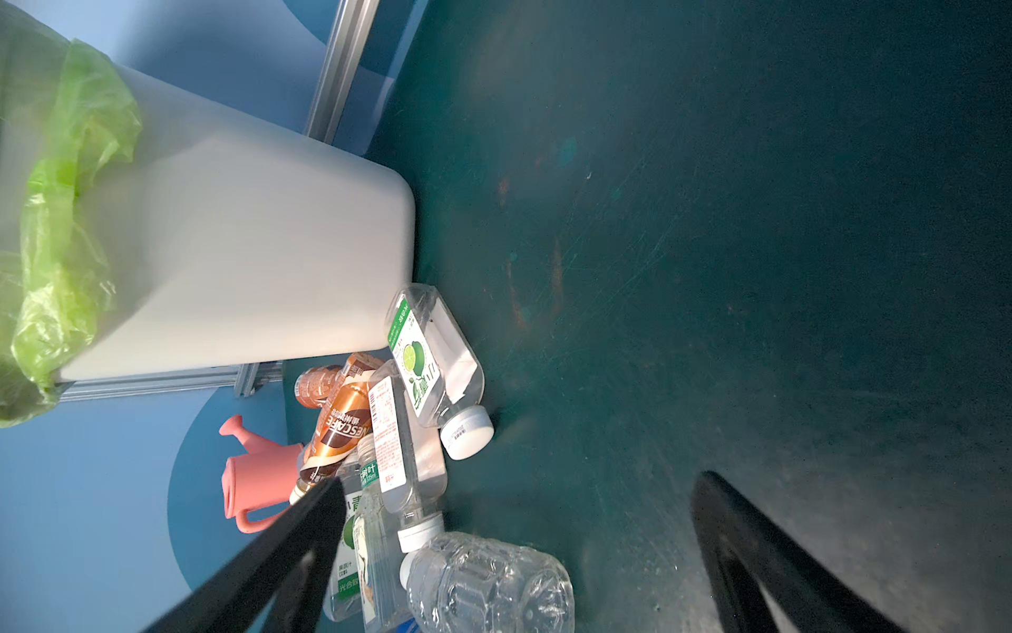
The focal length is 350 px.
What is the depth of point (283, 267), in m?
0.30
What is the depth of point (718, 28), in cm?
18.4
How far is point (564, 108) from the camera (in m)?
0.26
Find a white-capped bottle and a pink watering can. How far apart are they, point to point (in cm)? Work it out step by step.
White-capped bottle: at (434, 354), depth ≈ 29.7 cm
Pink watering can: at (261, 473), depth ≈ 63.5 cm
Difference across the image ≈ 45.8 cm
Depth difference = 63.5 - 29.7 = 33.8 cm
Total distance = √(difference across the image² + depth difference²) = √(45.8² + 33.8²) = 56.9 cm
